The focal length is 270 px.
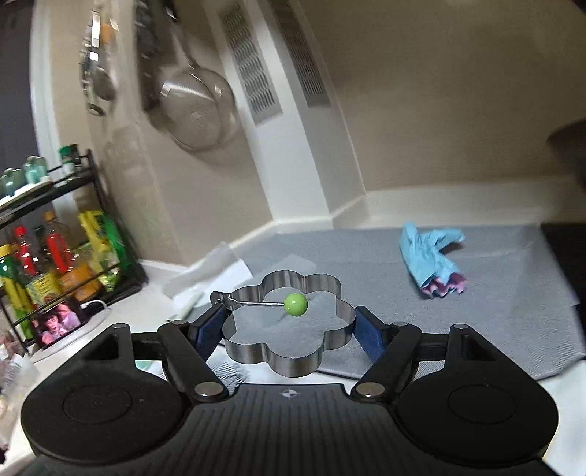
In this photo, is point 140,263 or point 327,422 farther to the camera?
point 140,263

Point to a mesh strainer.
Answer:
[199, 109]

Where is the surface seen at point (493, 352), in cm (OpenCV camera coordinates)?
(6.5, 3.4, 6.3)

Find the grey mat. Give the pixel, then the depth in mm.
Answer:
(366, 256), 372 mm

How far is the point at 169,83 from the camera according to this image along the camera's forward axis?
0.381 metres

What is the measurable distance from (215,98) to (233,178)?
15.7 centimetres

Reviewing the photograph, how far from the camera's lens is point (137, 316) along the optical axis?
44.8 centimetres

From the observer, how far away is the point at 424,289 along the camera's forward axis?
24.3 centimetres

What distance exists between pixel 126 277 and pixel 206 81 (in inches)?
19.78

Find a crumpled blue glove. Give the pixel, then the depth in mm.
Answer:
(428, 260), 262 mm

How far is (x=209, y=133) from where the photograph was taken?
44.6 cm

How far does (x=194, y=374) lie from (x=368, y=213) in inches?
20.87

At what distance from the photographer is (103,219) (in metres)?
0.588

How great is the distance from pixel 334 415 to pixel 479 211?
488 mm

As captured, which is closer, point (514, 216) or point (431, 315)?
point (431, 315)

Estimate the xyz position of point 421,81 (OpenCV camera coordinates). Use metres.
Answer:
(0.238, -0.292, 0.384)

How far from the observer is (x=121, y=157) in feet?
1.542

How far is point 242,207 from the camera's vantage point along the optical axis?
518 millimetres

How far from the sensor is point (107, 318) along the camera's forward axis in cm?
49.4

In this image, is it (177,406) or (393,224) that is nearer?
(177,406)
